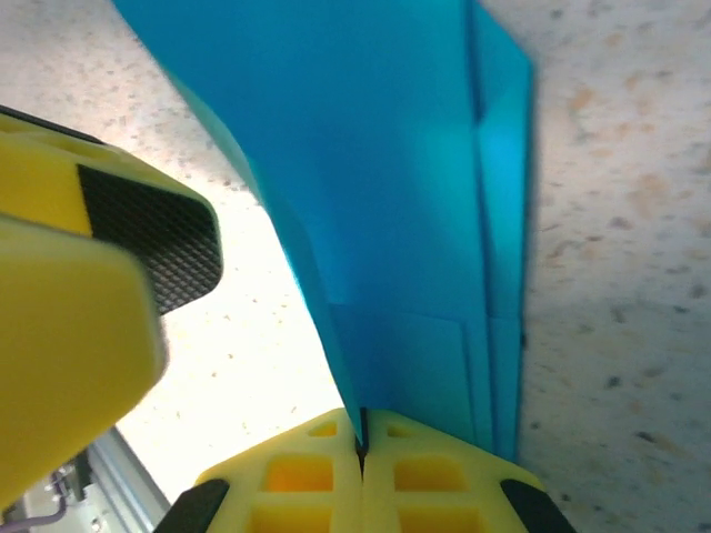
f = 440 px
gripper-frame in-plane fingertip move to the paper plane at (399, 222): right: 0.3 in and up: 1.7 in
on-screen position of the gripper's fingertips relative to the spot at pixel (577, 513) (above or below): above
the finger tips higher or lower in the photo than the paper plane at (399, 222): lower
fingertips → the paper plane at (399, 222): 1.8 in
